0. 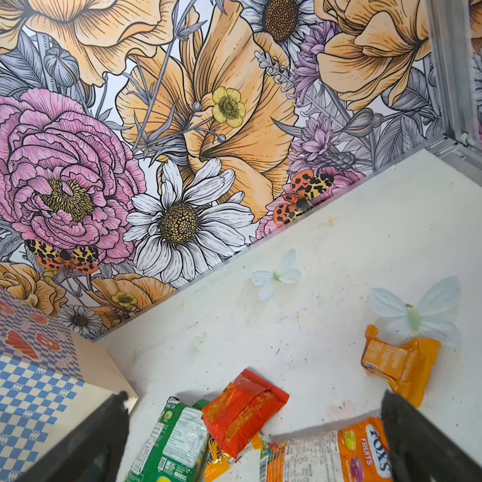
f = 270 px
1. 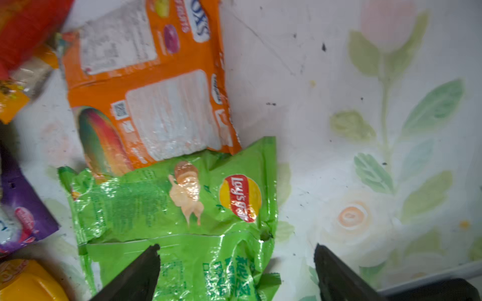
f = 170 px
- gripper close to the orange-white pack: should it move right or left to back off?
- Right
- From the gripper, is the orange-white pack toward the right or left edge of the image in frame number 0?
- Right
